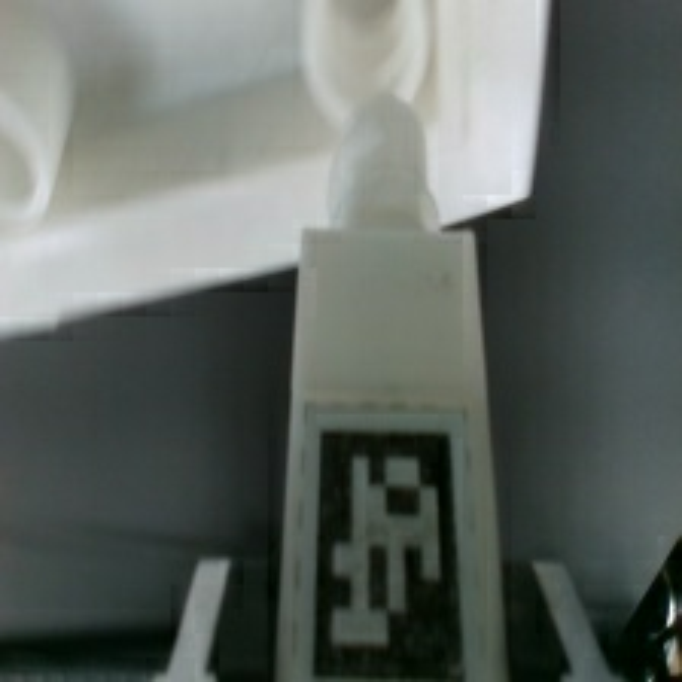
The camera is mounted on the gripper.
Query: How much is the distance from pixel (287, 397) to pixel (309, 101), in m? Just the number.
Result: 0.125
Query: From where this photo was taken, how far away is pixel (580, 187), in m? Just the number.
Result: 0.196
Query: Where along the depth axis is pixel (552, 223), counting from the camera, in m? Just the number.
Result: 0.205
